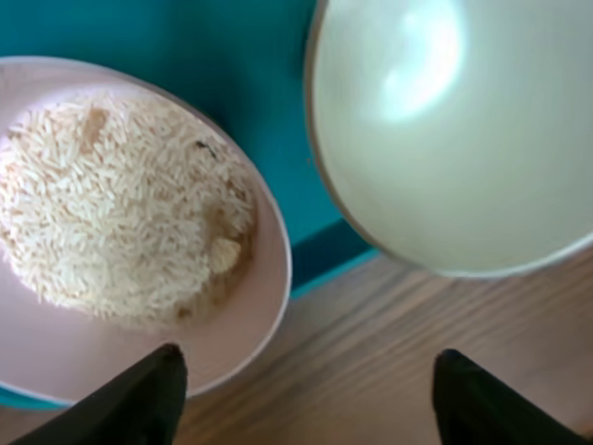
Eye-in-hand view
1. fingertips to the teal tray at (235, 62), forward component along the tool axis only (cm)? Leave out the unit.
7.9
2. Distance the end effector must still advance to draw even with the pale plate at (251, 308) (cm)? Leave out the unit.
4.7
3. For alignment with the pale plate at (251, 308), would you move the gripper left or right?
left
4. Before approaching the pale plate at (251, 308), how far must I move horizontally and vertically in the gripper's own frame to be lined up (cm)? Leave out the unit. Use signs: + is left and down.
2.1, 2.0
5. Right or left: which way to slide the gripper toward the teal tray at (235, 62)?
left
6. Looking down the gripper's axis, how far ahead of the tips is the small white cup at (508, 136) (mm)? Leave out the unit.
35
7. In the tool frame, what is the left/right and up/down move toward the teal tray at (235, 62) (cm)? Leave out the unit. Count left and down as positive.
2.6, -6.1
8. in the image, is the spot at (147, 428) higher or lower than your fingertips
lower
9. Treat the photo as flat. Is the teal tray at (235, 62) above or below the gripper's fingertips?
above
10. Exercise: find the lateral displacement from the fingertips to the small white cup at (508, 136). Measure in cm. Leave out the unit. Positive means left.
-5.3
